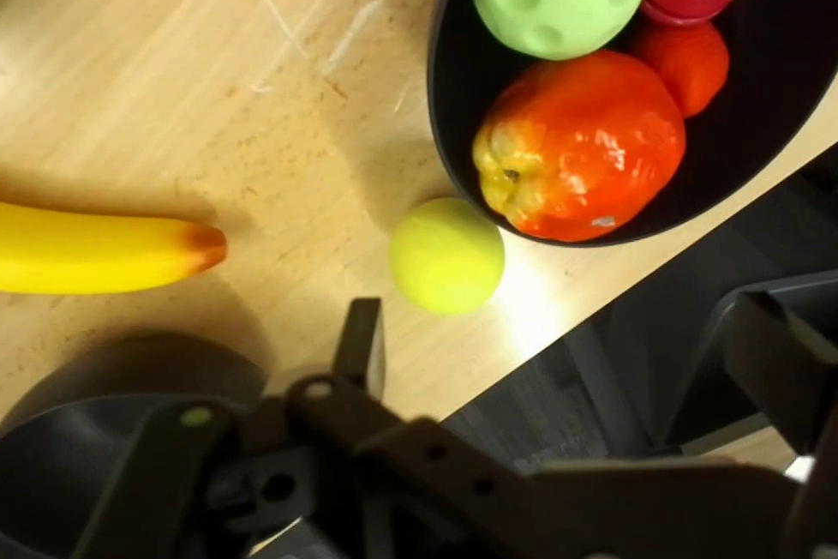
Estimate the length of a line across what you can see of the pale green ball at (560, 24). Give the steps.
Actual size ≈ 5.3 cm
Edge pixels: (484, 24), (625, 24)
Size in the image = 625 − 484 = 141 px
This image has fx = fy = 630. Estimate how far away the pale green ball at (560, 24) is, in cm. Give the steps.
Distance from the camera = focal length × actual size / size in the image = 630 × 5.3 / 141 = 23.7 cm
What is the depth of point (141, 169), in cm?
28.8
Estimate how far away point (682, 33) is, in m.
0.26
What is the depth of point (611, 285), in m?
0.41
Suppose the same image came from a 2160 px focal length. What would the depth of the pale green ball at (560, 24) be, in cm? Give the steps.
Distance from the camera = focal length × actual size / size in the image = 2160 × 5.3 / 141 = 81.2 cm
